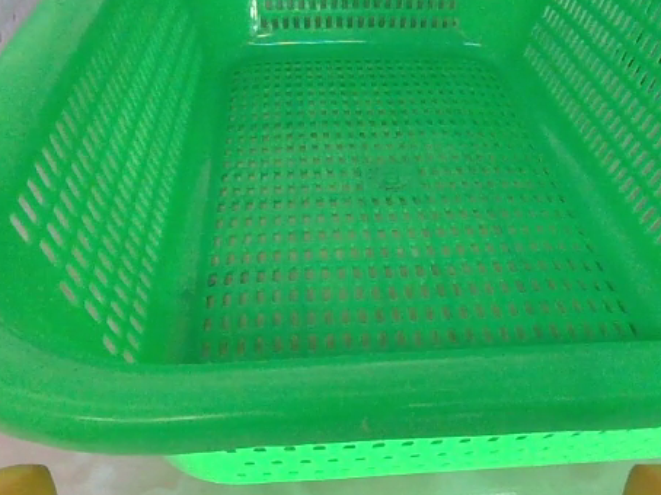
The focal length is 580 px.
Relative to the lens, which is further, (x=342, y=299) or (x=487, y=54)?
(x=487, y=54)

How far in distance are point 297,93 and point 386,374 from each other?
0.959 ft

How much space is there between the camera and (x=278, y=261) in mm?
247

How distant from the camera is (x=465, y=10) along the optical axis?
1.281 feet

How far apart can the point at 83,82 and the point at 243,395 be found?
0.470 feet

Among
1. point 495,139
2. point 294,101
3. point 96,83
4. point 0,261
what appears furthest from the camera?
point 294,101

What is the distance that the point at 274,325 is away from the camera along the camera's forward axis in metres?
0.220

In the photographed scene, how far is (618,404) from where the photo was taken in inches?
3.53

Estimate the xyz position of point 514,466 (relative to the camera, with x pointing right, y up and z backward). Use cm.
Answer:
(6.0, -7.1, -18.1)

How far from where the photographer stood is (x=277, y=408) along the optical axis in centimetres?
8.8

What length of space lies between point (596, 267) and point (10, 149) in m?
0.219

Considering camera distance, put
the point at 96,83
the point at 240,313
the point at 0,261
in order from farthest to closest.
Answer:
the point at 240,313 > the point at 96,83 > the point at 0,261

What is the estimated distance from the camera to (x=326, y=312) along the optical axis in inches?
8.88

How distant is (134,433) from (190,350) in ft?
0.404

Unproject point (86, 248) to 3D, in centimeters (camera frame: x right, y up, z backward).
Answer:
(-7.2, 0.0, -17.0)

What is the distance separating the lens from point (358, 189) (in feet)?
0.936

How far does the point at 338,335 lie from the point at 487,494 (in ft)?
0.251

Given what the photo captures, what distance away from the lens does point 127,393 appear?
3.55 inches

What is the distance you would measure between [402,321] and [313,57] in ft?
0.766

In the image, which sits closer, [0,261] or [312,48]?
[0,261]

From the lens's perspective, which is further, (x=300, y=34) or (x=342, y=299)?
(x=300, y=34)

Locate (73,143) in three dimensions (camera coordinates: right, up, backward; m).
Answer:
(-0.077, 0.031, -0.175)

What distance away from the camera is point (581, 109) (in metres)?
0.300
